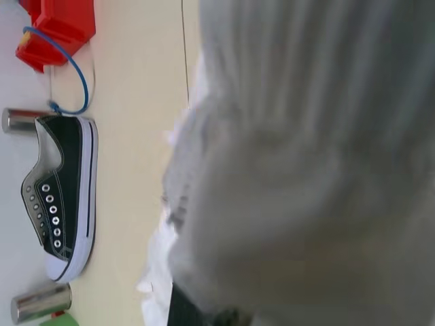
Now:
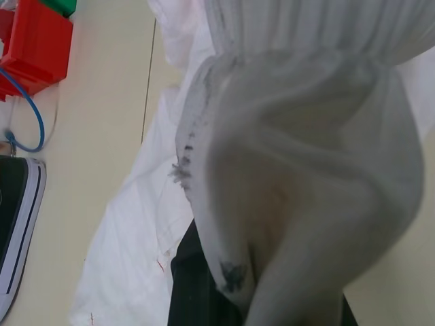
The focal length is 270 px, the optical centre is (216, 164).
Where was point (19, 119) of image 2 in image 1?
[59, 88]
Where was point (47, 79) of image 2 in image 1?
[80, 38]
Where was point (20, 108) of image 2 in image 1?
[56, 77]
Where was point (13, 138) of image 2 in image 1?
[58, 106]
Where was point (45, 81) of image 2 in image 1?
[78, 41]
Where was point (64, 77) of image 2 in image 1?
[94, 33]
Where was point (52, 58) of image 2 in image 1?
[80, 14]
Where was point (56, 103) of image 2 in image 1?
[91, 61]
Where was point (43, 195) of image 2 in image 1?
[99, 147]
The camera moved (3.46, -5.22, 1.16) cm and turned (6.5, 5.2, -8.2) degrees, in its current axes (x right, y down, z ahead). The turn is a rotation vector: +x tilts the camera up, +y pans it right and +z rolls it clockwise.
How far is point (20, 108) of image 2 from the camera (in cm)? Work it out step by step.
Match in image 1: (56, 77)
Lens distortion: small
Without the rotation = (56, 77) rotated by (-6.5, -5.2, 8.2) degrees = (40, 82)
Disparity in y = 82 - 108 = -26 px
Pixels from centre = 82 - 164 = -82 px
Depth = (focal length × move down - pixels from centre × move ahead) / disparity = (270 × (-5.22) - (-82) × 1.16) / (-26) = (-1409.4 - (-95.12)) / (-26) = -1314.28 / (-26) = 50.5 cm
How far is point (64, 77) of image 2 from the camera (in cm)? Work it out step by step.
Match in image 1: (94, 33)
Lens distortion: small
Without the rotation = (94, 33) rotated by (-6.5, -5.2, 8.2) degrees = (88, 47)
Disparity in y = 47 - 77 = -30 px
Pixels from centre = 47 - 164 = -117 px
Depth = (focal length × move down - pixels from centre × move ahead) / disparity = (270 × (-5.22) - (-117) × 1.16) / (-30) = (-1409.4 - (-135.72)) / (-30) = -1273.68 / (-30) = 42.5 cm
